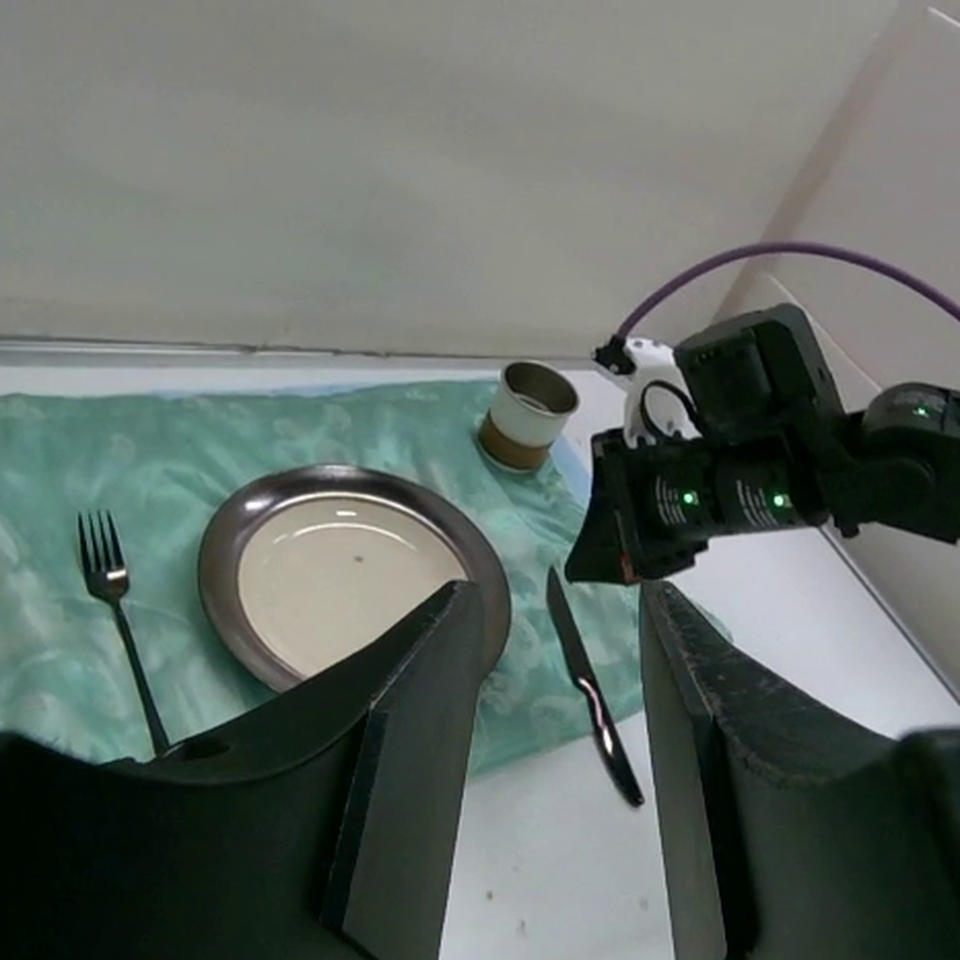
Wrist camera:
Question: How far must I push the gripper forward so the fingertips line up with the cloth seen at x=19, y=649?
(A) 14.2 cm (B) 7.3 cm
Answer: (A) 14.2 cm

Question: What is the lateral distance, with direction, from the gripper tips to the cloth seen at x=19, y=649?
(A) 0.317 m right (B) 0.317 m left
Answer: (B) 0.317 m left

